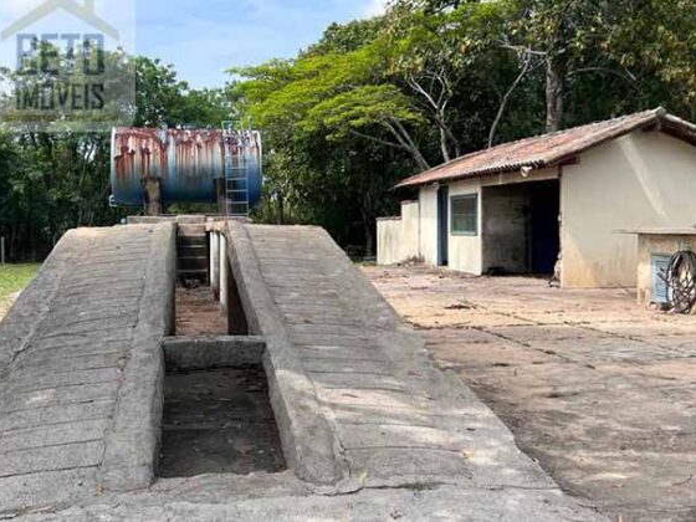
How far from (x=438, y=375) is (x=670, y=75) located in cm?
1536

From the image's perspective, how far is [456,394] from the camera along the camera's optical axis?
15.1ft

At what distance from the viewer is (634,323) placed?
30.7ft

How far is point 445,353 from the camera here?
7.31 meters

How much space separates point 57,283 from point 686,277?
7.80m

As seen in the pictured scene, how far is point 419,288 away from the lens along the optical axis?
14.0 m

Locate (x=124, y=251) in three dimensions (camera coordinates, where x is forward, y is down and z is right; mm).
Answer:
(7646, -91, -2170)

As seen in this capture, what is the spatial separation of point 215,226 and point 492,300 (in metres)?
4.72

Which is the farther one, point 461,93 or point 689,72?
point 461,93

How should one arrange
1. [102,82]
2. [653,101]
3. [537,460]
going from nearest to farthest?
[537,460] → [653,101] → [102,82]

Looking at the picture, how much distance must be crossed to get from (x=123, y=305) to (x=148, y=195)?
9.69 meters

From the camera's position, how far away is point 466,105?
78.4ft

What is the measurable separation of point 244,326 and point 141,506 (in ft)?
15.9

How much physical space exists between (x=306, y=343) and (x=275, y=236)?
10.5 ft

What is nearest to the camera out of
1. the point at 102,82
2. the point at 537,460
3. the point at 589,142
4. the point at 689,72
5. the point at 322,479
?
the point at 322,479

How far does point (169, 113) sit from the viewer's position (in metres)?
29.7

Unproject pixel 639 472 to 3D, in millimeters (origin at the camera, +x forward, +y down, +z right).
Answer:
(3910, 1028, 1412)

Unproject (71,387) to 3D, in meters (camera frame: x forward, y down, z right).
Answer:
(4.39, 0.71, -1.55)

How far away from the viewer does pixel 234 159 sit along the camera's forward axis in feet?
51.0

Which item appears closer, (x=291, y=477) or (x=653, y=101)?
(x=291, y=477)

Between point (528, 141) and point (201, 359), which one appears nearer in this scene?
point (201, 359)

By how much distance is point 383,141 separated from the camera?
23.6 m

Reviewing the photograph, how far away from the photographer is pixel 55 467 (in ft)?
11.1
